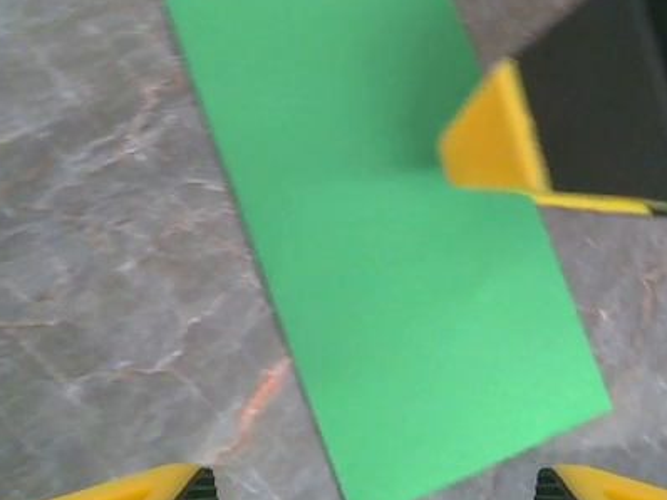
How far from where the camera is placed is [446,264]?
0.758 ft

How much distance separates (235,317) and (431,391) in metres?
0.071

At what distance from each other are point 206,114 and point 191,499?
6.53 inches

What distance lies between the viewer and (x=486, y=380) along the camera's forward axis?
0.228 meters

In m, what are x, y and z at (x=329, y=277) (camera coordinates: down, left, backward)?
(0.009, 0.001, -0.223)

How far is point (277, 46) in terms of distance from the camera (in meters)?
0.238

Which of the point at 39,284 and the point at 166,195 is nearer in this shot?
the point at 39,284

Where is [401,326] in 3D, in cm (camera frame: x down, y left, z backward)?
(2.6, -2.3, -22.5)

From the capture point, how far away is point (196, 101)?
230 mm

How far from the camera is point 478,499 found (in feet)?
0.751

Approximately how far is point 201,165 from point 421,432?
11.6 centimetres

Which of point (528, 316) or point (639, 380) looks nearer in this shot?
point (528, 316)

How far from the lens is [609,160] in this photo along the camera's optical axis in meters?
0.157

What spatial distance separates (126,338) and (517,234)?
0.452ft

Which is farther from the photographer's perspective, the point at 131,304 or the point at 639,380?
the point at 639,380

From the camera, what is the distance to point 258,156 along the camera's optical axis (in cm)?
22.8

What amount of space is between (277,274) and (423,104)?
0.082m

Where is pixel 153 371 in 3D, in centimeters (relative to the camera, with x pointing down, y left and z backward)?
(3.6, 5.3, -19.8)

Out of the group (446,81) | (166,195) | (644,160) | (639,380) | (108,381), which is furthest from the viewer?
(639,380)

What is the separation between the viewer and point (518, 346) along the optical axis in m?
0.232

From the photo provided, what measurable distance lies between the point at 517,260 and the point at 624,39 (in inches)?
3.88

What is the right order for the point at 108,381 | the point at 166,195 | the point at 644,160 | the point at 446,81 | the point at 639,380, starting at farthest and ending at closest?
1. the point at 639,380
2. the point at 446,81
3. the point at 166,195
4. the point at 108,381
5. the point at 644,160

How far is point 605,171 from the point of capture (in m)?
0.157
